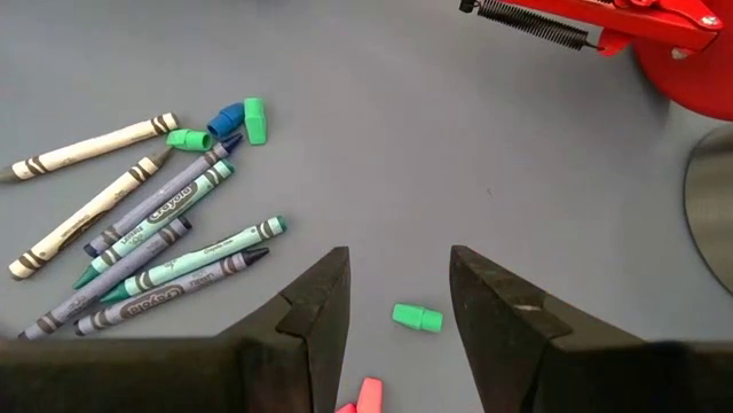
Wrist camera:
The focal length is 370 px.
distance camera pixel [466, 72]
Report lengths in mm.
Somewhere near 231mm.

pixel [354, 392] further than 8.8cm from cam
Yes.

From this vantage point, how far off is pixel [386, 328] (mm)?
188mm or so.

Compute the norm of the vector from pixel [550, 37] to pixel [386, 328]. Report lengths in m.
Straight line: 0.171m.

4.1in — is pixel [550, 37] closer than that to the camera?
No.

